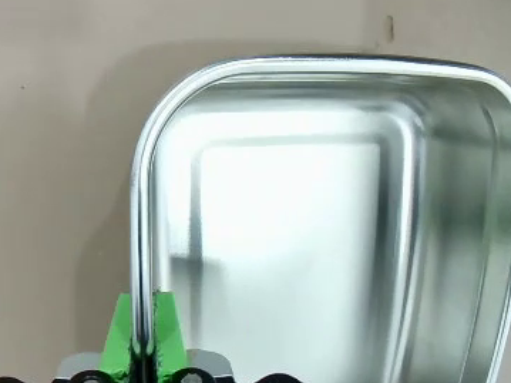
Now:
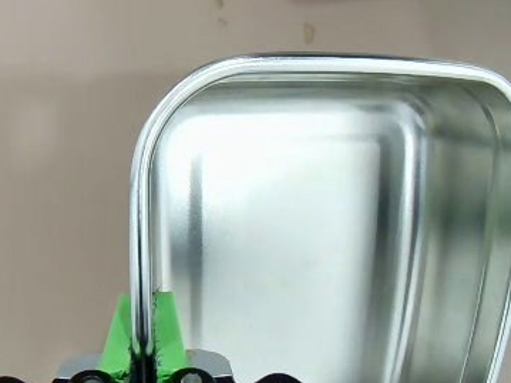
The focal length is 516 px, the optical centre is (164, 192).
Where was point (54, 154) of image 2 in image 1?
[104, 240]
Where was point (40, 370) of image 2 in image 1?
out of view
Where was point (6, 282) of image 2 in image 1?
out of view
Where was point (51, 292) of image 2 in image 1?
out of view
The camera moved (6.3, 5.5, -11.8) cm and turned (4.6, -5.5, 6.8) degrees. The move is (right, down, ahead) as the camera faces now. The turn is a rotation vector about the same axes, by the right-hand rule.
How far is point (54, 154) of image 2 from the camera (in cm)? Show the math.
Same point in image 1: (104, 240)
Lens distortion: small
Without the rotation = (104, 240) rotated by (-4.6, 5.5, -6.8) degrees = (162, 286)
Parallax in y = 286 − 154 = 132 px
Pixels from centre = 286 − 192 = 94 px
Depth = (focal length × move down − pixels from centre × move ahead) ÷ parallax = (516 × 5.5 − 94 × (-11.8)) ÷ 132 = (2838 − (-1109.2)) ÷ 132 = 3947.2 ÷ 132 = 29.9 cm
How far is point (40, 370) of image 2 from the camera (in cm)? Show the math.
Same point in image 1: out of view, so can't triangulate
Depth by eye ≈ 31.2 cm
